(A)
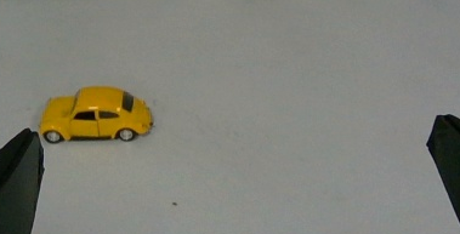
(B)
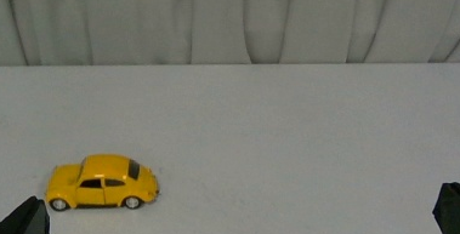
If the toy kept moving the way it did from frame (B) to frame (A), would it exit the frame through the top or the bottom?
the top
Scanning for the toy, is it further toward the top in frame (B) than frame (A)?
no
